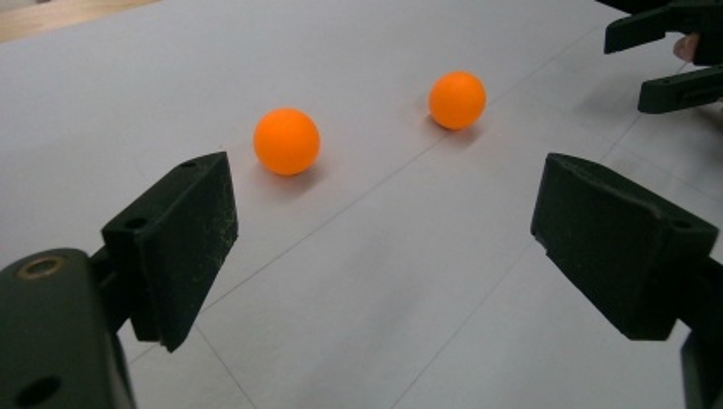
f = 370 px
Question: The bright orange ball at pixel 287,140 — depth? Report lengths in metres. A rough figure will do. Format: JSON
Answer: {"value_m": 0.21}

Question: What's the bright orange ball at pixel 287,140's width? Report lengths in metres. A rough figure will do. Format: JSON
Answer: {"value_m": 0.04}

